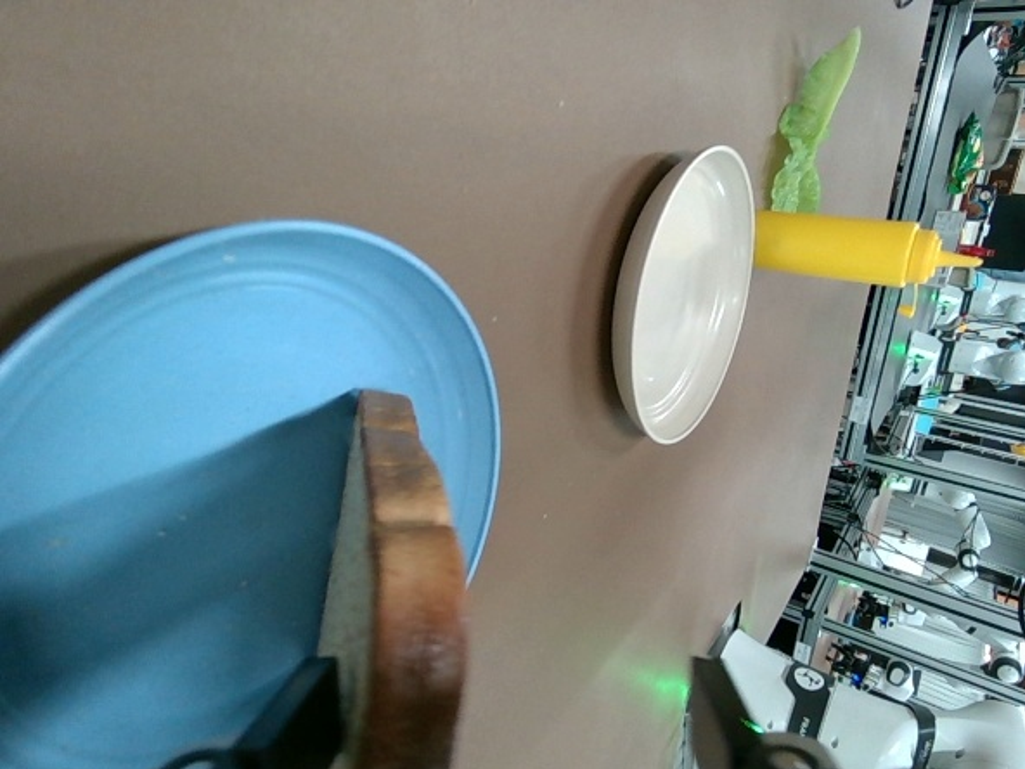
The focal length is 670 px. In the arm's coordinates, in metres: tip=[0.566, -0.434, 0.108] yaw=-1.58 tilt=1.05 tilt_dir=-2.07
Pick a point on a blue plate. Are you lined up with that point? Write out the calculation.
Blue plate: at (179, 407)
Where the gripper would land if it went straight down: (250, 534)
Gap right in the image ~ -0.007 m
Gap up in the image ~ 0.049 m
Image right, in the arm's axes = (cos(yaw), sin(yaw)) = (cos(-1.58), sin(-1.58)) = (-0.009, -1.000)
Image up, in the arm's axes = (-sin(yaw), cos(yaw)) = (1.000, -0.009)
Move = gap right * image right + gap up * image up = -0.007 * (-0.009, -1.000) + 0.049 * (1.000, -0.009) = (0.049, 0.007) m
New position = tip + move = (0.566, -0.434) + (0.049, 0.007) = (0.615, -0.427) m
Distance to move = sqrt(0.049**2 + 0.007**2) = 0.049 m
Lined up (within 0.02 m)? 0.049 >= 0.02, so no
